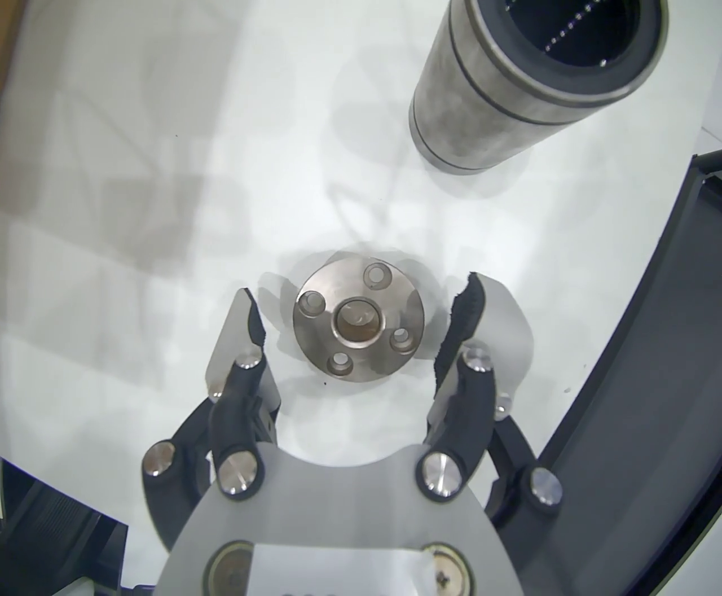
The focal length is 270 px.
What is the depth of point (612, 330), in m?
0.131
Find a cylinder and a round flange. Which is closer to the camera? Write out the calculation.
Cylinder: at (497, 90), depth ~ 6.1 cm
Round flange: at (357, 323), depth ~ 11.3 cm
Comparison: 6.1 < 11.3
Closer to the camera: cylinder
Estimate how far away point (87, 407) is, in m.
0.154
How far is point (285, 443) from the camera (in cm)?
15.1
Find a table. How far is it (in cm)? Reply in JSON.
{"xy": [140, 169], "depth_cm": 12.7}
